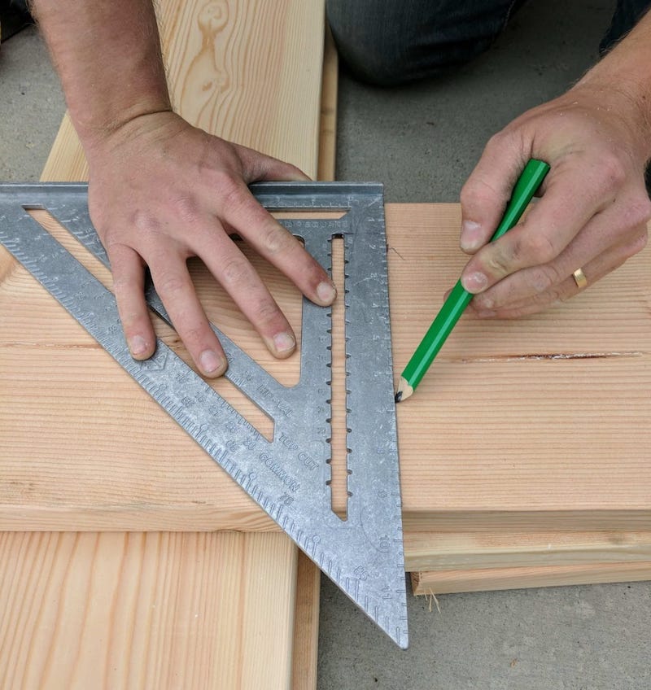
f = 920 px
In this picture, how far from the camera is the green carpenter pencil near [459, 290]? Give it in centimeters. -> I'd estimate 56.2 centimeters.
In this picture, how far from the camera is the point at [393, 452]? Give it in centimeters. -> I'd estimate 54.3 centimeters.
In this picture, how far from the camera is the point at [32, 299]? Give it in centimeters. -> I'd estimate 61.4 centimeters.
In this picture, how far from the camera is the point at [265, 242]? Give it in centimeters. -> I'd estimate 59.6 centimeters.
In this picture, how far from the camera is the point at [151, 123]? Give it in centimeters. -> I'd estimate 64.9 centimeters.
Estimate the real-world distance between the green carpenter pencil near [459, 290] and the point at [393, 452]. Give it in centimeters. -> Close to 10.7 centimeters.
